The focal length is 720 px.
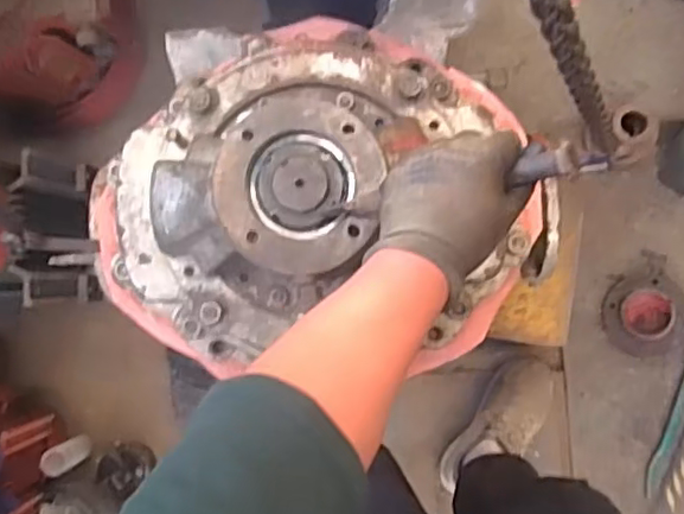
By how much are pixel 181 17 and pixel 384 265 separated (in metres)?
1.19

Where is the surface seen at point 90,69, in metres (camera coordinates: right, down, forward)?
(-0.462, -0.344, 1.321)

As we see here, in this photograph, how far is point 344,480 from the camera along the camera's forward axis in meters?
0.39

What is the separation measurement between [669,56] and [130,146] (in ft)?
3.54

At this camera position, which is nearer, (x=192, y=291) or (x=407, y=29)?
(x=192, y=291)

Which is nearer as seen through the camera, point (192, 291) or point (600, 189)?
point (192, 291)

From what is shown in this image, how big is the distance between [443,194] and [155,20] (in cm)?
119.5

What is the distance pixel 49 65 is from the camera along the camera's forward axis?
1.23m

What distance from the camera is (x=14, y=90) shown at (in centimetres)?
120.2

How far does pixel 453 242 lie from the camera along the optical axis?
51.0cm

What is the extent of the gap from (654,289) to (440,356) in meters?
0.68

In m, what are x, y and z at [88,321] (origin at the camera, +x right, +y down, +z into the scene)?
(-0.516, 0.130, 1.467)

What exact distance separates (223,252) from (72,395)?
0.93 meters

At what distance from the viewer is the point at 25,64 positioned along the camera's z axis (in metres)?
1.18

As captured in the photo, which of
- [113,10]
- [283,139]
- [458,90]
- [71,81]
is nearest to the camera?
[283,139]

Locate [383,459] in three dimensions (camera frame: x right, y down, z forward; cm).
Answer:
(3.7, 18.0, 63.9)

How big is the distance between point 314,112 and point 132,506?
0.40 meters

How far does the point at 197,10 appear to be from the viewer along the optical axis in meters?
1.50

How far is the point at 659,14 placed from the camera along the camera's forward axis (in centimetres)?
138.9

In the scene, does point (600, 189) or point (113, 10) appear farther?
point (600, 189)

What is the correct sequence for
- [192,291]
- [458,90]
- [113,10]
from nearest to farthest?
[192,291] < [458,90] < [113,10]

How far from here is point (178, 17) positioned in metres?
1.51

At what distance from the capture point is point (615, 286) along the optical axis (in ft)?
4.44
